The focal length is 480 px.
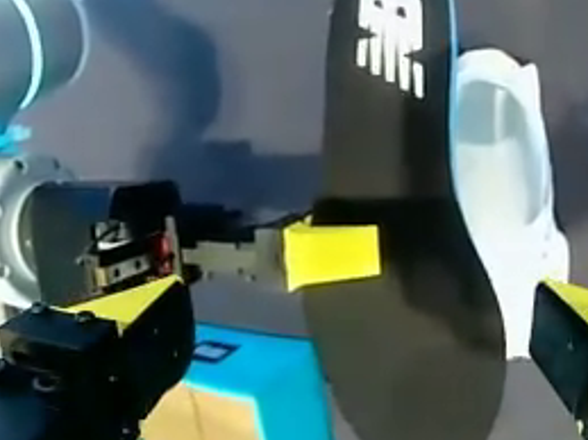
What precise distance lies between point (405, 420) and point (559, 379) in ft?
0.464

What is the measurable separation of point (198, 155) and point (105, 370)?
0.528 meters

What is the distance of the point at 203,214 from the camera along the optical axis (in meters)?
0.251

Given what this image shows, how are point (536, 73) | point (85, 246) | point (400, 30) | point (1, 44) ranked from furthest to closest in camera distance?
point (536, 73) > point (1, 44) > point (85, 246) > point (400, 30)

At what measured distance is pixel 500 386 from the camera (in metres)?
0.194

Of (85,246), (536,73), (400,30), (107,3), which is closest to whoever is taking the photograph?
(400,30)

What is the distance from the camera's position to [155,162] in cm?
62.9

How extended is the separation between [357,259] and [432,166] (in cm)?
5.0

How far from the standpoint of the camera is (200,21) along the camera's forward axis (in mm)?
558

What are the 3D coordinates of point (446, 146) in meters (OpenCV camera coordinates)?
(0.062, -0.029, 0.187)

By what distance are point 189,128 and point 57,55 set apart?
0.280m

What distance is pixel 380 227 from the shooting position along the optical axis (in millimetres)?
204

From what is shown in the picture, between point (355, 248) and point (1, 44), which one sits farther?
point (1, 44)

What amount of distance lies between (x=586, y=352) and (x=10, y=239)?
0.881ft

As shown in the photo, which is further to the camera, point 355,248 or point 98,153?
point 98,153

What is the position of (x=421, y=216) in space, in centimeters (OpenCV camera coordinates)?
(5.3, -0.1, 19.6)

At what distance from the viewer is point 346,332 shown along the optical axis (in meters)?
0.219

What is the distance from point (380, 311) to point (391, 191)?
5.5 cm

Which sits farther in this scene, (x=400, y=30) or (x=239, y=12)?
(x=239, y=12)

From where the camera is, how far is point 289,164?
53.4cm

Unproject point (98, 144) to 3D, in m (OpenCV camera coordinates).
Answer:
(-0.298, -0.101, 0.681)

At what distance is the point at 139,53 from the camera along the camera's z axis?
614mm

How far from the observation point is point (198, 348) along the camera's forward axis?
56.1 centimetres
